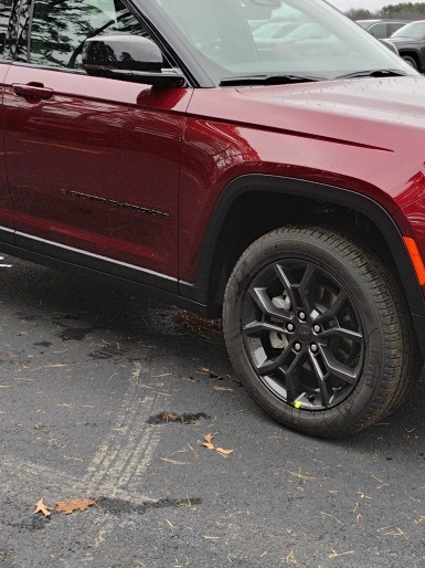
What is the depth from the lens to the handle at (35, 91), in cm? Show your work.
Edge pixels: (13, 92), (53, 92)
True size across the view ≈ 17.4 cm
Apparent size = 53 - 13 = 40 px
Focal length ≈ 910 px
Depth = focal length × true size / apparent size = 910 × 17.4 / 40 = 395.8 cm
